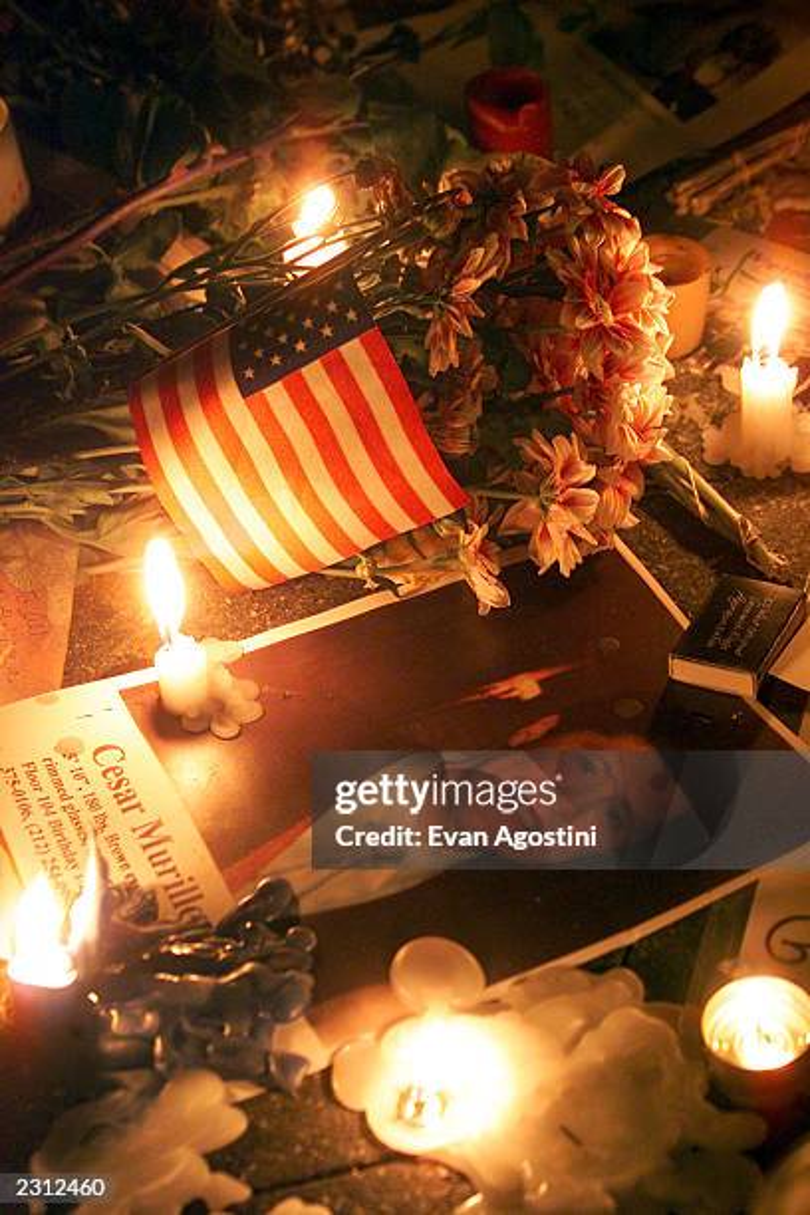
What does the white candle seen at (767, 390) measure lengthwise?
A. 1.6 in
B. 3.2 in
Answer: B.
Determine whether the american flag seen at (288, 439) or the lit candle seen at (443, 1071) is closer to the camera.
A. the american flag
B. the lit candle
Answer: B.
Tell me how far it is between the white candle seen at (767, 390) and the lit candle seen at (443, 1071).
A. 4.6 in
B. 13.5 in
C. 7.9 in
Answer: B.
